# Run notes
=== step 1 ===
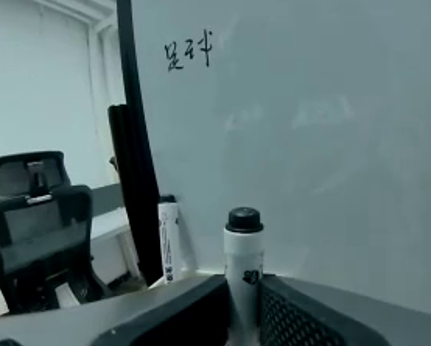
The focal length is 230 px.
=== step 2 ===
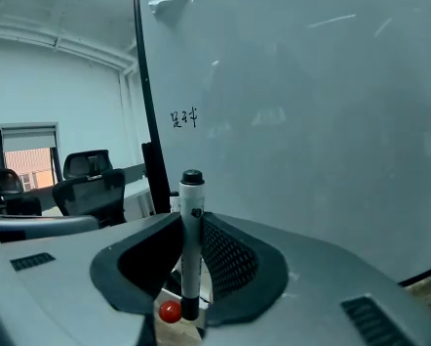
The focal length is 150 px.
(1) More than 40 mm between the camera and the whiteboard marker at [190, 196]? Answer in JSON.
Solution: {"value": true}
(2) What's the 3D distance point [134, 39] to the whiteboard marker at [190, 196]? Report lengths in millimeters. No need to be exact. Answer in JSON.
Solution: {"value_mm": 2998}
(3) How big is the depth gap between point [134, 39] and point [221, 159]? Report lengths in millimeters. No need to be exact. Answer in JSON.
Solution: {"value_mm": 1412}
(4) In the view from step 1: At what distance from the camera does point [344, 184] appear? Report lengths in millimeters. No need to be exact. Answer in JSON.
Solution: {"value_mm": 137}
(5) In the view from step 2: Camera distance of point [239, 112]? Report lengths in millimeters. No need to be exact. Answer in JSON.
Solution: {"value_mm": 172}
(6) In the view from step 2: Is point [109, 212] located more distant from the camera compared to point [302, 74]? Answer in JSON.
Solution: {"value": true}
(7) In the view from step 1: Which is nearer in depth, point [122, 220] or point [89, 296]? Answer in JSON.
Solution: {"value": "point [89, 296]"}
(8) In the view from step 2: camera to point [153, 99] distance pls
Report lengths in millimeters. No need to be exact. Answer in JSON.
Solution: {"value_mm": 217}
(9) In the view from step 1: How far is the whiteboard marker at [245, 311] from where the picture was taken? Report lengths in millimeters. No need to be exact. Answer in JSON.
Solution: {"value_mm": 100}
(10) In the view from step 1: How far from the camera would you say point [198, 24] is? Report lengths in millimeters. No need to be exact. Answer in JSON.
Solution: {"value_mm": 170}
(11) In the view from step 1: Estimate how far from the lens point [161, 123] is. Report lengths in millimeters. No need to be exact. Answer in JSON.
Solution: {"value_mm": 203}
